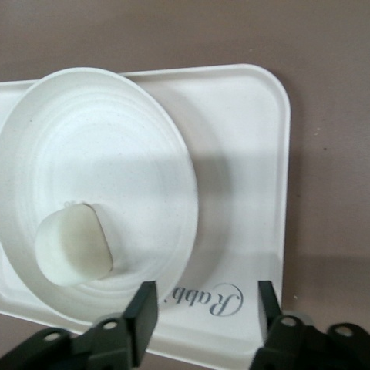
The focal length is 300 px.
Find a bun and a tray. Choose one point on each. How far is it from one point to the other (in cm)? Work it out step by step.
Bun: pixel (71, 245), depth ≈ 22.0 cm
Tray: pixel (240, 154), depth ≈ 21.5 cm
Difference in the image plane ≈ 14.1 cm
Depth difference = 22.0 − 21.5 = 0.5 cm
Straight-line distance = √(difference in the image plane² + depth difference²) = √(14.1² + 0.5²) = 14.1 cm
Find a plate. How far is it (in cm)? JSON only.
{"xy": [116, 147], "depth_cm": 24.6}
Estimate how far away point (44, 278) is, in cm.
26.7
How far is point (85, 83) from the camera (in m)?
0.244
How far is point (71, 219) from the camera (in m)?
0.230
